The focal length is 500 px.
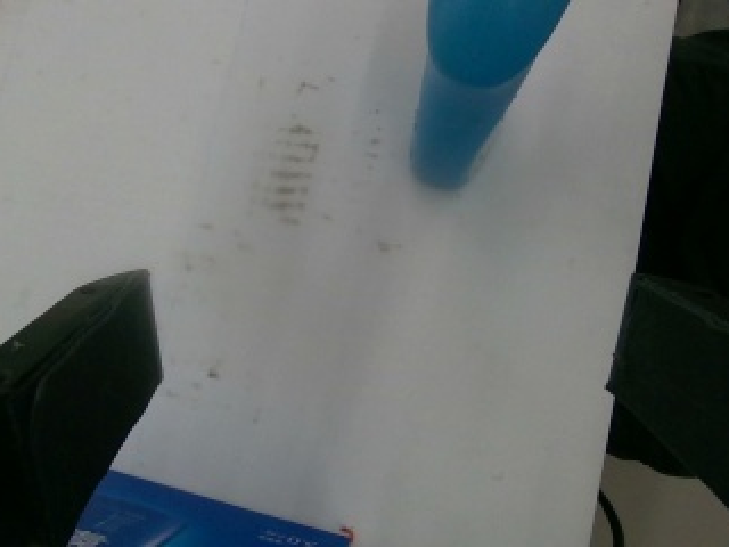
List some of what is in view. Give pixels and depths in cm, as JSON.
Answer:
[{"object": "bottle", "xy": [461, 103], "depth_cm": 21.7}, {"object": "box", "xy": [206, 525], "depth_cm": 28.0}]

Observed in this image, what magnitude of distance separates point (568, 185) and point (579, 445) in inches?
6.62

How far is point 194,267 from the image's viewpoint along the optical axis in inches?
13.46

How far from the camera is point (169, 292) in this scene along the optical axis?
340 millimetres

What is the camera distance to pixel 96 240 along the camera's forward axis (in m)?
0.348

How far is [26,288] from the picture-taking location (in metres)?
0.345

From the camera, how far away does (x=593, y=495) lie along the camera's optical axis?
1.029 feet

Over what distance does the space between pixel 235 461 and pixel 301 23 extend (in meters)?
0.314

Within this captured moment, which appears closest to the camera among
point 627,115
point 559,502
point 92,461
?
point 92,461

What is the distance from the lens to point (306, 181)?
1.137 ft

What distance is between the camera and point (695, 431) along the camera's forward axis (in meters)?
0.076

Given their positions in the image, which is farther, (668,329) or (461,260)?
(461,260)

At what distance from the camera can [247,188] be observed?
348 mm

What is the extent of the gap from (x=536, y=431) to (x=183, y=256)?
10.37 inches

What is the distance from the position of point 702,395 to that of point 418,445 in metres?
0.263

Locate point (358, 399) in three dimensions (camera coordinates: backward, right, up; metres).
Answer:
(-0.325, -0.004, -0.083)

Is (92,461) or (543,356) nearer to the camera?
(92,461)

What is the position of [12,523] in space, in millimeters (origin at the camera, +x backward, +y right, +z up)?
(-60, -45, -32)
